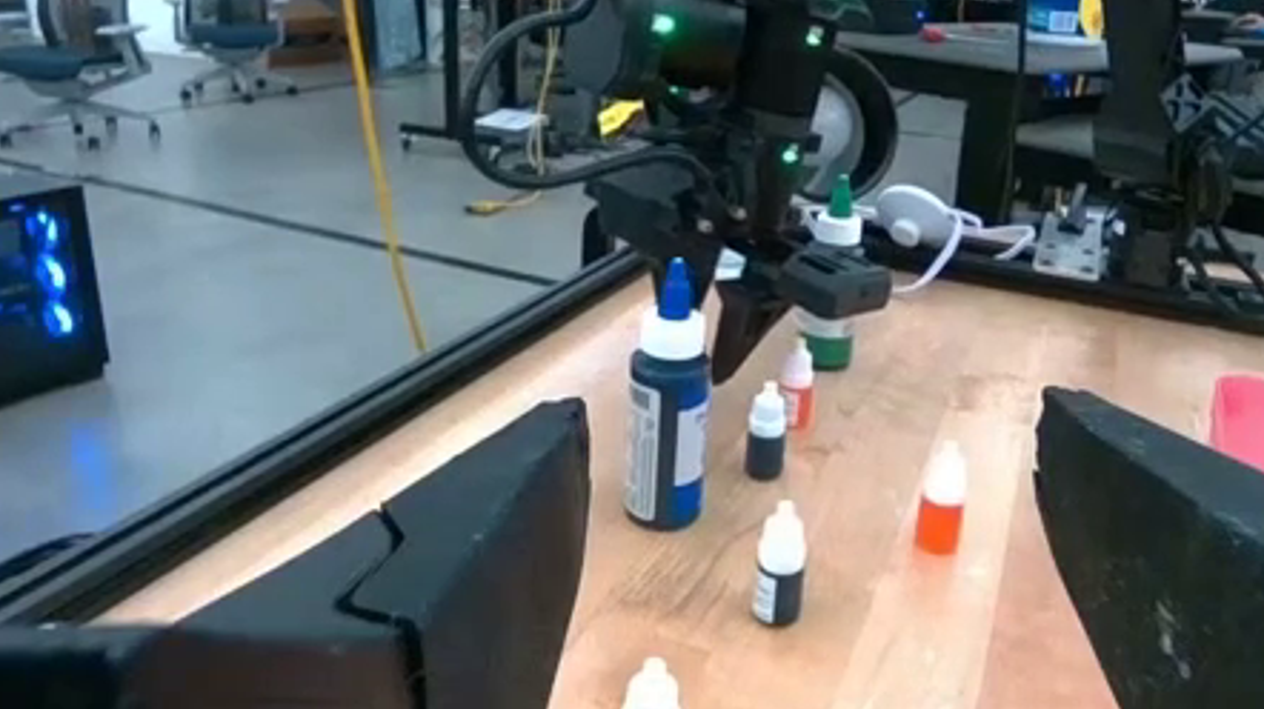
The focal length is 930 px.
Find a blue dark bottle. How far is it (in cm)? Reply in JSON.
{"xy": [667, 410], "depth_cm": 38.4}
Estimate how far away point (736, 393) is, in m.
0.527
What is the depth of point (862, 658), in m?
0.331
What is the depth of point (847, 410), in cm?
51.7
